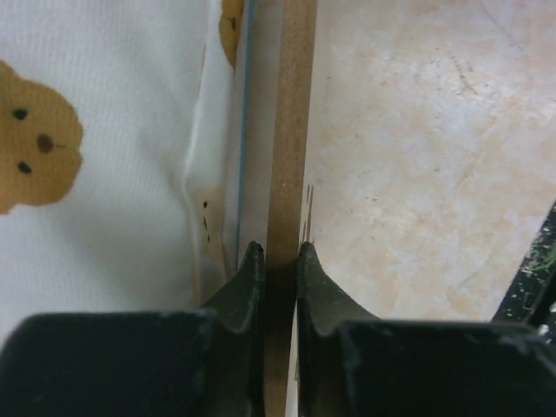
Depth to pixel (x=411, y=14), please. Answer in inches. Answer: The camera sees pixel (x=411, y=14) at a depth of 9.5 inches.
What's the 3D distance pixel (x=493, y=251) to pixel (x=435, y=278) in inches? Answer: Straight-line distance, pixel (x=493, y=251) to pixel (x=435, y=278): 1.8 inches.
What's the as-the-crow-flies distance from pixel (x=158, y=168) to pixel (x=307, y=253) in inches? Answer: distance from pixel (x=158, y=168) to pixel (x=307, y=253) is roughly 2.5 inches
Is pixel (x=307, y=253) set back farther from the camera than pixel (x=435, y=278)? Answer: no
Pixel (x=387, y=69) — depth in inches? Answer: Pixel (x=387, y=69) sits 9.8 inches from the camera.
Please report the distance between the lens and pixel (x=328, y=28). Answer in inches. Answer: The distance from the camera to pixel (x=328, y=28) is 9.9 inches.
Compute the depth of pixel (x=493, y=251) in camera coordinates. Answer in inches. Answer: The distance from the camera to pixel (x=493, y=251) is 10.0 inches.
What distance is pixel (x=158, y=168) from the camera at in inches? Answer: The camera's distance to pixel (x=158, y=168) comes out to 4.9 inches.
